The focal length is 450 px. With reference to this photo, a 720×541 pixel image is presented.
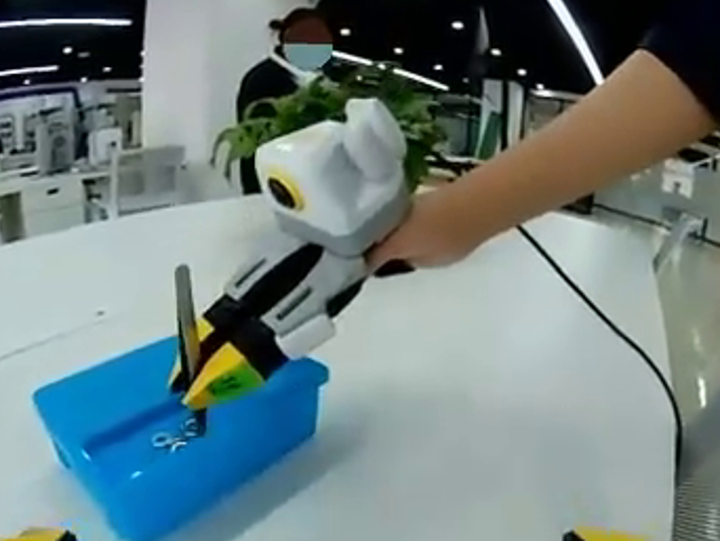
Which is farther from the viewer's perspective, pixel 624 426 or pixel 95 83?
pixel 95 83

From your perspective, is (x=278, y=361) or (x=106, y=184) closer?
(x=278, y=361)

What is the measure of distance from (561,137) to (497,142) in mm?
1886

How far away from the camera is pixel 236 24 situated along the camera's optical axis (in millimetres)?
2953

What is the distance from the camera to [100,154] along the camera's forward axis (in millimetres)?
2999

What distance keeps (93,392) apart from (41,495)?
8.2 centimetres

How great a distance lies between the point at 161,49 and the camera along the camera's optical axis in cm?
311.0

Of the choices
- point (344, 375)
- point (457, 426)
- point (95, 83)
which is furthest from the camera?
point (95, 83)

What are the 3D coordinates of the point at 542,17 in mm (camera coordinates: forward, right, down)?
(4042, 2037, -2841)

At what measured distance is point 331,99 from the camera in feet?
2.40

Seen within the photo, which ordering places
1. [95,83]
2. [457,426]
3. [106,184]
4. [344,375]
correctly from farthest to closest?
1. [95,83]
2. [106,184]
3. [344,375]
4. [457,426]

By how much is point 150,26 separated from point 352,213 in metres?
4.02

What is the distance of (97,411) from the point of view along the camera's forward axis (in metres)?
0.26

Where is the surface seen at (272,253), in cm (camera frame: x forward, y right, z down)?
(28.7, -5.7, -1.2)

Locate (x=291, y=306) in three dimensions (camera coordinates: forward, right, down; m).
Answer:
(0.251, -0.039, 0.020)

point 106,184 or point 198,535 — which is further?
point 106,184

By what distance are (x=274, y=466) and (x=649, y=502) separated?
0.27 meters

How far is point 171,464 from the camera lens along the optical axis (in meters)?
0.19

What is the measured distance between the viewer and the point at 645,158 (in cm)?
24.0

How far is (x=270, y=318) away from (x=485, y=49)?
2.02 metres

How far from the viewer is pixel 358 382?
1.215ft

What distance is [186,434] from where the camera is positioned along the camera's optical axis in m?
0.27

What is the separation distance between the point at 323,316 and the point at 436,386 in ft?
0.57
